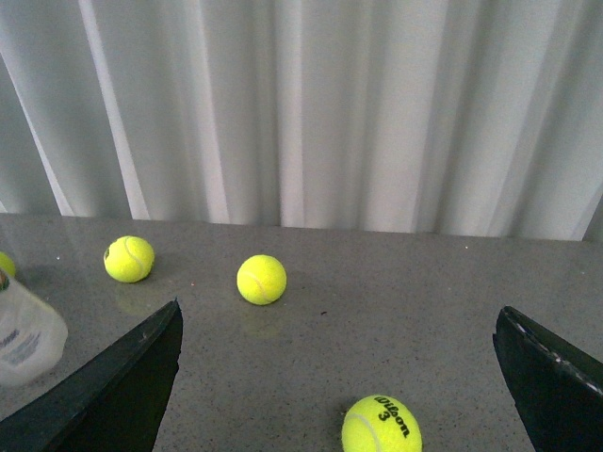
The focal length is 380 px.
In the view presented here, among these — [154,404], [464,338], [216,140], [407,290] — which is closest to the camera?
[154,404]

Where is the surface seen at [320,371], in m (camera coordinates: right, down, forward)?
(0.022, 0.161, 0.428)

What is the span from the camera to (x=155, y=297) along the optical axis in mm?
543

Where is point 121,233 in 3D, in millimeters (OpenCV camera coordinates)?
(-340, 5, 702)

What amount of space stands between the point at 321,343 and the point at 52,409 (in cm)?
42.4

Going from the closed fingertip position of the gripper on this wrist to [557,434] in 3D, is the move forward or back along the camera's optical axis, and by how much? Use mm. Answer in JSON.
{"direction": "back", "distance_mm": 23}

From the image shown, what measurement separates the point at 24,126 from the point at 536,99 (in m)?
0.870

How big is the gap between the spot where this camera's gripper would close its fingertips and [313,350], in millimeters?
376

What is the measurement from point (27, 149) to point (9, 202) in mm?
154

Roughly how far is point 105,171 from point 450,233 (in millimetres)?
693

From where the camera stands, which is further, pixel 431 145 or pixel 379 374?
pixel 431 145

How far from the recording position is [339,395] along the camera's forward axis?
15.77 inches

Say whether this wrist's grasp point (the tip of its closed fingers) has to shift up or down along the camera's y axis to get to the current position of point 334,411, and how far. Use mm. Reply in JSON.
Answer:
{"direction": "down", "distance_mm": 163}

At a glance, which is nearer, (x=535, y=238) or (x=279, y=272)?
(x=279, y=272)

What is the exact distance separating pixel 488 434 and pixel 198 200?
2.009 feet

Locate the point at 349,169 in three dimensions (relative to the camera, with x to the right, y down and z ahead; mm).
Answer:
(87, -114, 695)

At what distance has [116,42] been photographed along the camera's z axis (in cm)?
56.9

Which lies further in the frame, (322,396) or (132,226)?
(132,226)

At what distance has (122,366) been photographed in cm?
7.3

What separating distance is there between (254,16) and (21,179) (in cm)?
57.8

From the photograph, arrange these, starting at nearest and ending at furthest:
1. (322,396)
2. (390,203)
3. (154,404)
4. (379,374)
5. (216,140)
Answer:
(154,404) → (322,396) → (379,374) → (216,140) → (390,203)

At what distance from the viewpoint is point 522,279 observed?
0.585 m

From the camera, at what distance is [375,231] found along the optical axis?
0.725m

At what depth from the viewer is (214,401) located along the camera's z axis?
39.3 centimetres

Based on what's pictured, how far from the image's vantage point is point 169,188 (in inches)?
28.89

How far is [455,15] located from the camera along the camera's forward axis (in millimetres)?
532

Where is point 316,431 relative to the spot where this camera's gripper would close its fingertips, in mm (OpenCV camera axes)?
(6, 174, 264)
